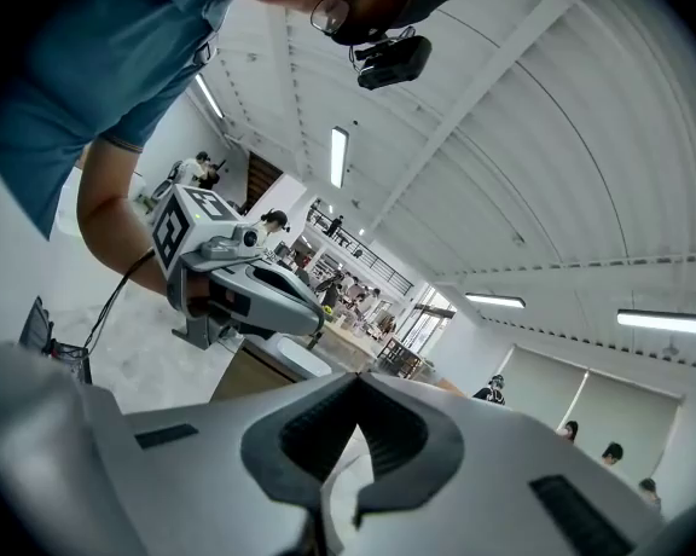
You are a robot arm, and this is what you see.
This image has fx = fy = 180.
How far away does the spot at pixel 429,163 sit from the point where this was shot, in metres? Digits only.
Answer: 1.616
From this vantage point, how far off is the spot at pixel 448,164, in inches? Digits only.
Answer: 57.7
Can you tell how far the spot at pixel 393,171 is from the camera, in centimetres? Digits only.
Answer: 209.3
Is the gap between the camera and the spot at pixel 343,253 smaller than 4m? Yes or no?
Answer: No.
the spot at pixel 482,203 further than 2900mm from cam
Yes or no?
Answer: No.
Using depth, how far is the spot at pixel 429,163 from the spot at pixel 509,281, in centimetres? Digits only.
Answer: 189.1
